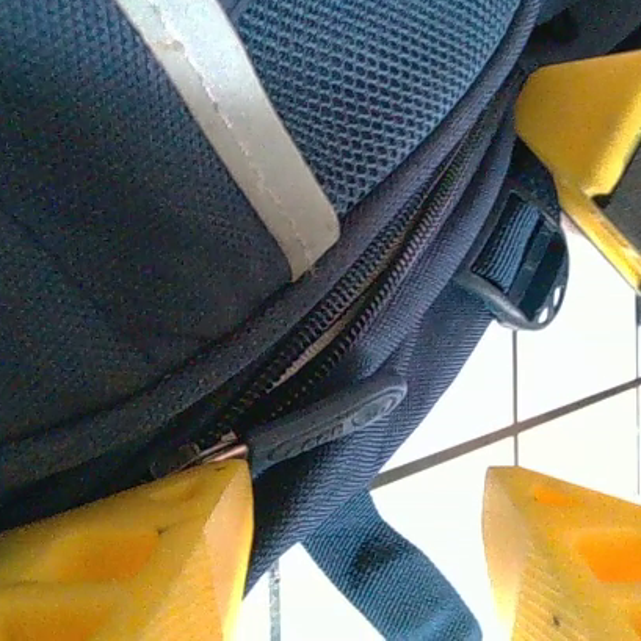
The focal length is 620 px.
> Would the backpack seen at (133,342) appear on the right or left if this photo were shown mirrored?
right
> Which side edge, left or right, would the backpack seen at (133,342) leave the frame through if it took the longest horizontal path out?
right
